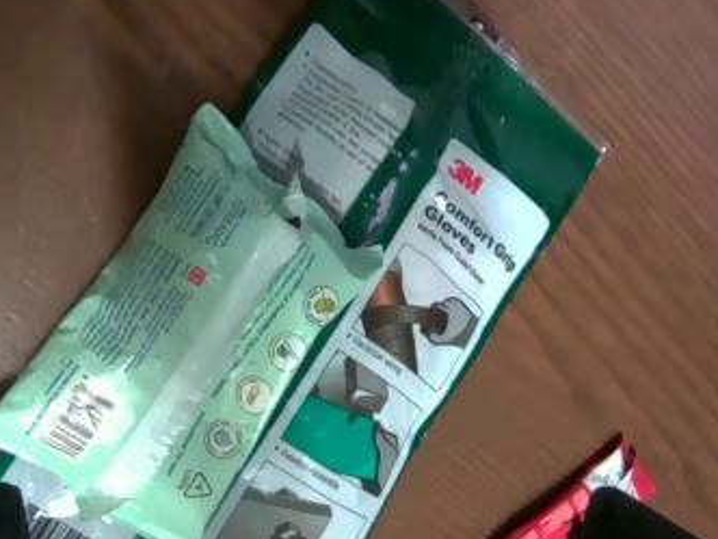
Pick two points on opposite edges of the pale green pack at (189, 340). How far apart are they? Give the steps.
Physical span ≈ 12.0 cm
Edge pixels: (79, 490), (300, 191)
Span in pixels = √((300 - 79)² + (490 - 191)²) = 372 px
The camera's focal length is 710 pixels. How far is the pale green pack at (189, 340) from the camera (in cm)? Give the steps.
Depth = focal length × physical span / span in pixels = 710 × 12.0 / 372 = 22.9 cm
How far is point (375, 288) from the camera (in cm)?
26.1
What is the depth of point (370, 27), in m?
0.263
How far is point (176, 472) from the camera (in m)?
0.227
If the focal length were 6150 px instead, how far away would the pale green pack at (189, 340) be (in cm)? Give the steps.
Depth = focal length × physical span / span in pixels = 6150 × 12.0 / 372 = 198.4 cm
